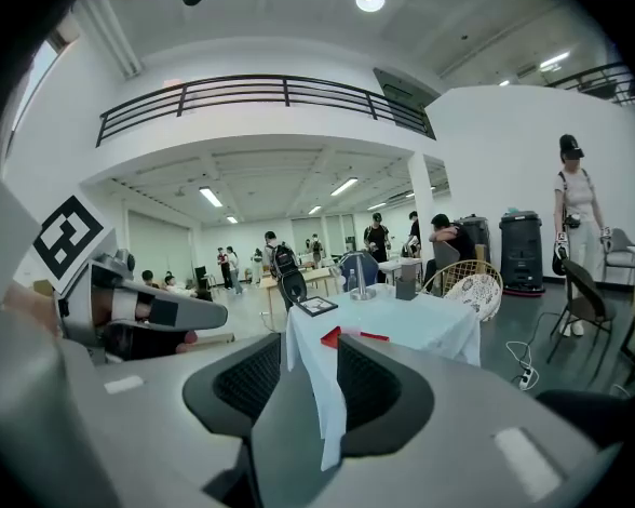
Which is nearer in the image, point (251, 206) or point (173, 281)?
point (173, 281)

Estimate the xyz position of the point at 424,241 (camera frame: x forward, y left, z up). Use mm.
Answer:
(2464, -1789, 212)

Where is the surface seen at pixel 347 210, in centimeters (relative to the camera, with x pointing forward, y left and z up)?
(529.0, -98.6, 144.8)

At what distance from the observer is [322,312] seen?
74.8 cm

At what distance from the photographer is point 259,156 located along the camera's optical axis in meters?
2.406

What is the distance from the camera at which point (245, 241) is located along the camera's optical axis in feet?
16.999

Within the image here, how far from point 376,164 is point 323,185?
4.805ft

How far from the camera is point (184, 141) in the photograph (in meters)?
1.324

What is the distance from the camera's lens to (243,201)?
14.418 ft

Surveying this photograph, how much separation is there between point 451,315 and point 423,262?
235.5cm

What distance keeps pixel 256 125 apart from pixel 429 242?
9.743 feet

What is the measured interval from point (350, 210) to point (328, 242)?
1313mm

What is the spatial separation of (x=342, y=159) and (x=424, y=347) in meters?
3.372

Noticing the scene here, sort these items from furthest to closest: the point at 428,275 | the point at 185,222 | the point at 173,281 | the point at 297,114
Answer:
the point at 185,222
the point at 173,281
the point at 428,275
the point at 297,114

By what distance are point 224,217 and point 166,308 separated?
19.106 feet

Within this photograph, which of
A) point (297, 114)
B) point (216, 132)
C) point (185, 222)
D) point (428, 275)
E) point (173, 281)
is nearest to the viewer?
point (216, 132)

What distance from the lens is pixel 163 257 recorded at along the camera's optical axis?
3.469 meters

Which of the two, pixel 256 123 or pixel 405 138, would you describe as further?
pixel 405 138

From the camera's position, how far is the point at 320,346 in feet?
1.590

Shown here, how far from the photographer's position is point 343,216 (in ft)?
17.408

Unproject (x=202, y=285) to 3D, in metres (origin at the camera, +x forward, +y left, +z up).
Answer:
(4.630, 3.780, -1.042)

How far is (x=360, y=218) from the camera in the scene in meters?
5.297

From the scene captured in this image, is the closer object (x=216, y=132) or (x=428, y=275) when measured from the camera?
(x=216, y=132)
